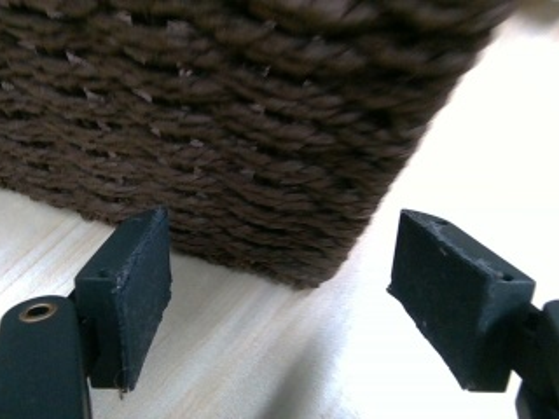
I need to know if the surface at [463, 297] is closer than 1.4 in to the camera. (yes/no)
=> No.
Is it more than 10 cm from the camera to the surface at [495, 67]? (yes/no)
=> Yes.
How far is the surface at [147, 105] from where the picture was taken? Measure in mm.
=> 92 mm, roughly.
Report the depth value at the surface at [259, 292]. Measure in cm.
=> Looks like 14.5 cm.
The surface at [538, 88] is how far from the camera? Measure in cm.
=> Around 23.4 cm.
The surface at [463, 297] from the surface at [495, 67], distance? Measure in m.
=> Straight line: 0.215 m.
